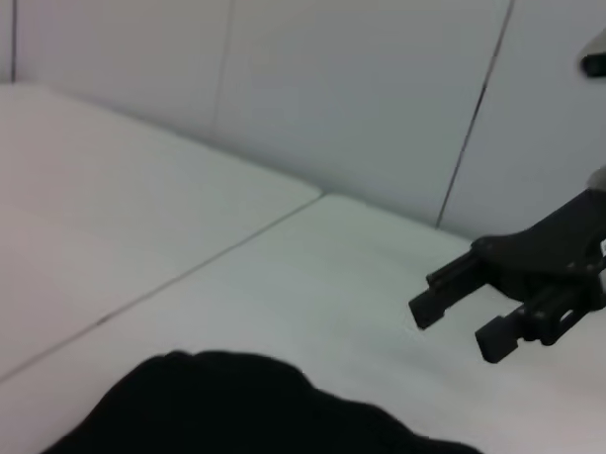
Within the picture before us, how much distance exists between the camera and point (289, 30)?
0.86 metres

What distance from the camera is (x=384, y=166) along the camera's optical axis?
0.87 metres

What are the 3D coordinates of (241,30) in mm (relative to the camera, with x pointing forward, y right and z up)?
(887, -90, 288)

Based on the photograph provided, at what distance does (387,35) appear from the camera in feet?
2.67

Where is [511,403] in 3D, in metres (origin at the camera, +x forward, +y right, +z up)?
(0.508, 0.174, -0.147)

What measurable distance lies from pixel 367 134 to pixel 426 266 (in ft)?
0.78

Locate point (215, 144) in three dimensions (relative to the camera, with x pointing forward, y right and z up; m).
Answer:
(0.966, -0.141, 0.132)

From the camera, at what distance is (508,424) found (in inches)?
18.88

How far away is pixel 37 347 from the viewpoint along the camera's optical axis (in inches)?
17.10

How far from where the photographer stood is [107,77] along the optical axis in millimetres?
1000

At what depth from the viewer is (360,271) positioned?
0.67 m

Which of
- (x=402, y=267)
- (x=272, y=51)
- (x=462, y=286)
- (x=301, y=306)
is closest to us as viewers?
(x=462, y=286)

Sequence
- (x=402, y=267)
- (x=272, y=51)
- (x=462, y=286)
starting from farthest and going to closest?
(x=272, y=51) → (x=402, y=267) → (x=462, y=286)

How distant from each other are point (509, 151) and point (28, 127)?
659mm

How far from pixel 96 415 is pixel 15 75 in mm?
870

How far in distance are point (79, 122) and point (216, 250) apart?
41.6cm

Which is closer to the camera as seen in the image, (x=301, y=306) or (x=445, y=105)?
(x=301, y=306)

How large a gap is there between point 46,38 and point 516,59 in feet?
2.45

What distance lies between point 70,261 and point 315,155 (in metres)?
0.45

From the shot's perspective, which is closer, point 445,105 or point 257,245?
point 257,245

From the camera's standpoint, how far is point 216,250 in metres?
0.64

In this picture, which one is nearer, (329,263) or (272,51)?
(329,263)

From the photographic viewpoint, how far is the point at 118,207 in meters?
0.68
